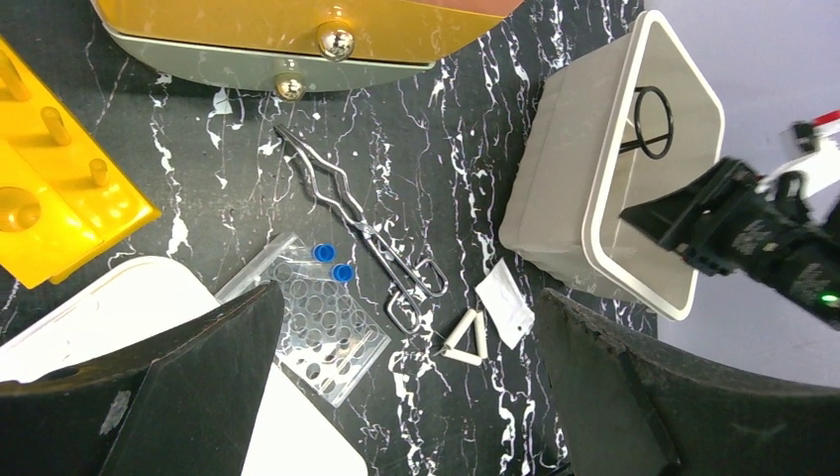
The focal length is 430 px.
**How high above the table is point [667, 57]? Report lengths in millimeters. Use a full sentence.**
Relative to the table, the height of point [667, 57] is 134 millimeters.

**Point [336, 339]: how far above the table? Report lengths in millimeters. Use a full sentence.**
Point [336, 339] is 28 millimeters above the table.

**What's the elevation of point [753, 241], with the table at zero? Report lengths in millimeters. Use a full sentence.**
Point [753, 241] is 234 millimeters above the table.

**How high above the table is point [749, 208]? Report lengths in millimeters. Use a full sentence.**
Point [749, 208] is 230 millimeters above the table.

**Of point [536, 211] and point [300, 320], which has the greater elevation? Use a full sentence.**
Of point [536, 211] and point [300, 320], point [536, 211] is higher.

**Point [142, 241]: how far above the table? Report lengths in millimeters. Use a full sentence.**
Relative to the table, the height of point [142, 241] is 0 millimeters.

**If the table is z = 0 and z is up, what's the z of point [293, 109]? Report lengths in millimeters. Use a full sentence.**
Point [293, 109] is 0 millimeters above the table.

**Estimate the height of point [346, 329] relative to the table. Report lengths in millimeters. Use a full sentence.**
Point [346, 329] is 25 millimeters above the table.

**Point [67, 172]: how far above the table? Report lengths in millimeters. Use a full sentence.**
Measured up from the table, point [67, 172] is at 16 millimeters.

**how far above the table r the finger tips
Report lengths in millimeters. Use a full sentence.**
To bring its tips level with the table, the hand must descend 241 millimeters.

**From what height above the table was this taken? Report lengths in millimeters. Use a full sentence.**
The camera is 366 millimeters above the table.

